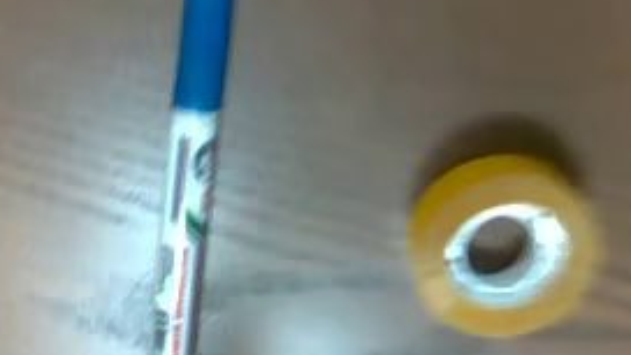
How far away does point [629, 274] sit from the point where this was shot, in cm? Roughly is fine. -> 27 centimetres.
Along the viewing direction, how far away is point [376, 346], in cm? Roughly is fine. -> 27 centimetres.
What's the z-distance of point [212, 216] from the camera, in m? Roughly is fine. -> 0.25 metres.
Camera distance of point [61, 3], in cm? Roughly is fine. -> 23 centimetres.
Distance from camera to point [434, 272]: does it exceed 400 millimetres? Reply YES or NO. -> NO.
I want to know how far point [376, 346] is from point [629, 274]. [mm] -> 87 millimetres.
